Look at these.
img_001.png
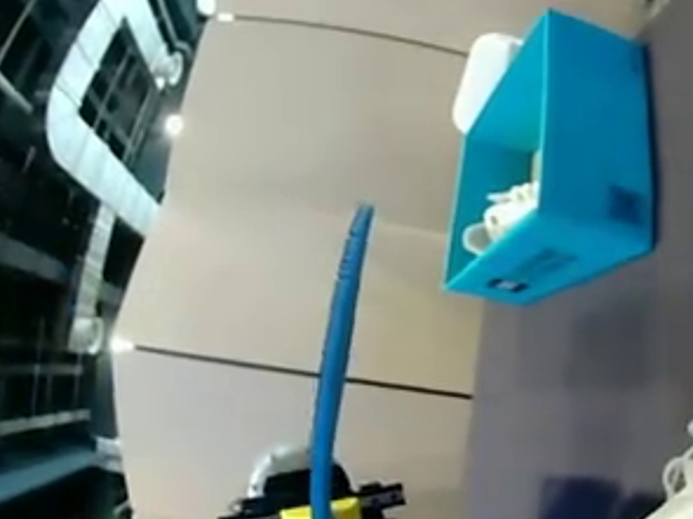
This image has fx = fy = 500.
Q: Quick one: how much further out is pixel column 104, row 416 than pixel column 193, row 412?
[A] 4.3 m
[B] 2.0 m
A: A
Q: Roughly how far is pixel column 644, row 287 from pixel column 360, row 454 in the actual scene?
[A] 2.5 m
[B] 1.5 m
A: B
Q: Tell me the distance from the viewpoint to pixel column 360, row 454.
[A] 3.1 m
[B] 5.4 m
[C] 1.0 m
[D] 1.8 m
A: D
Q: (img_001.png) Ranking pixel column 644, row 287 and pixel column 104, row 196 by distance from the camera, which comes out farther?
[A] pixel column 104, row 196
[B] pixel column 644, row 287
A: A
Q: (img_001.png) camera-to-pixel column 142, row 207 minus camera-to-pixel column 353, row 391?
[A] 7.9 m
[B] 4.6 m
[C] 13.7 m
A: B
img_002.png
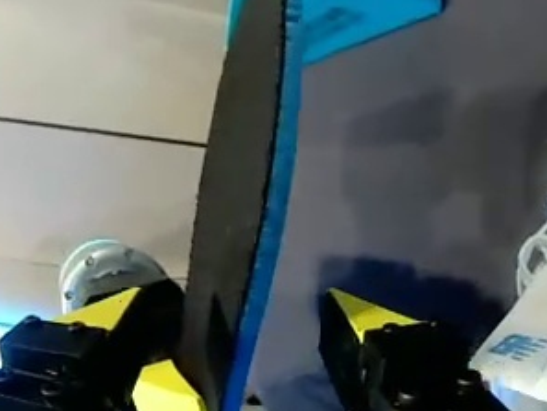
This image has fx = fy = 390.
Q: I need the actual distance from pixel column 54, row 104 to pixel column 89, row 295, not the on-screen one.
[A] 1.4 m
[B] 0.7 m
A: A
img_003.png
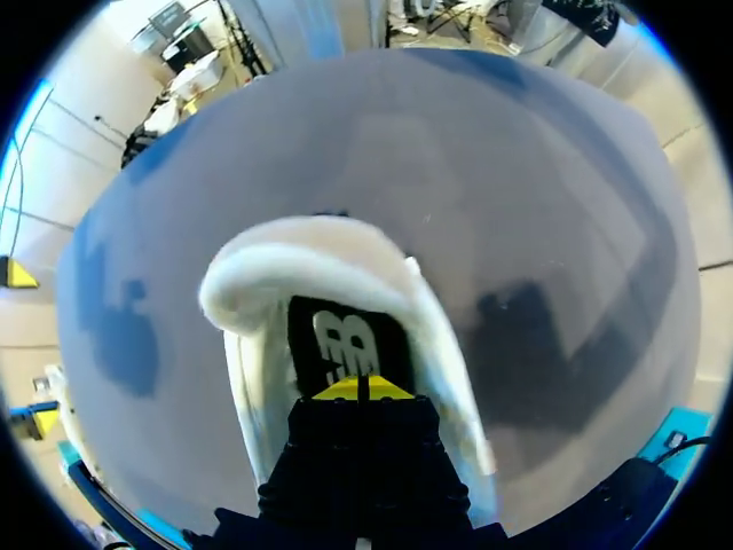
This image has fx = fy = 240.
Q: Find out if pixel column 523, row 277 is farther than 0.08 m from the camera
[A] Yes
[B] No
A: A
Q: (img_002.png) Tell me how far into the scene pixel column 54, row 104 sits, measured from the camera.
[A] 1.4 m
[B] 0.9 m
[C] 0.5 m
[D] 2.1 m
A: A
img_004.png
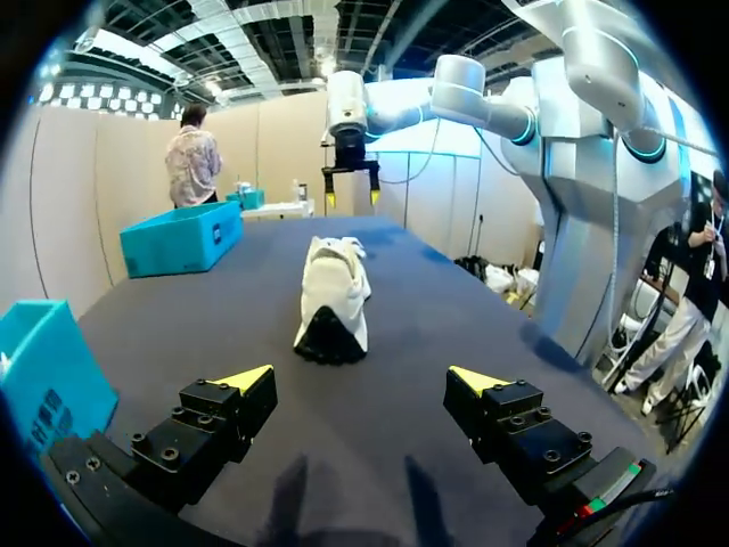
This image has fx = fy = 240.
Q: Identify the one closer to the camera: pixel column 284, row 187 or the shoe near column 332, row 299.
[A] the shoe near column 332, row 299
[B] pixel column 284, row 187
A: A
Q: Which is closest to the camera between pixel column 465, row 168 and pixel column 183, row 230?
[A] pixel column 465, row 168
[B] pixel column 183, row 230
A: B
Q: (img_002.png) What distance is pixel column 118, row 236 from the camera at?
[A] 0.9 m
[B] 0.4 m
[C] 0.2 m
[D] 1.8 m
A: D
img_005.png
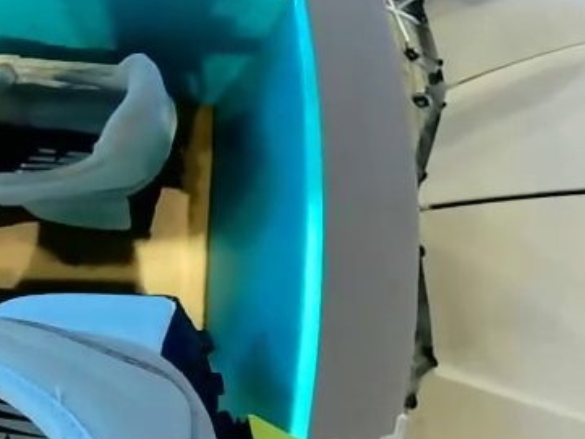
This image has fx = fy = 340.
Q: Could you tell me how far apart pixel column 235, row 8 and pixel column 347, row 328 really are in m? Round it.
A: 0.3 m.
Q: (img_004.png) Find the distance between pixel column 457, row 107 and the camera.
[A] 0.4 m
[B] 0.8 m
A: A
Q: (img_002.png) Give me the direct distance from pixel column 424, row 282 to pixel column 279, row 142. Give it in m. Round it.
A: 0.4 m.
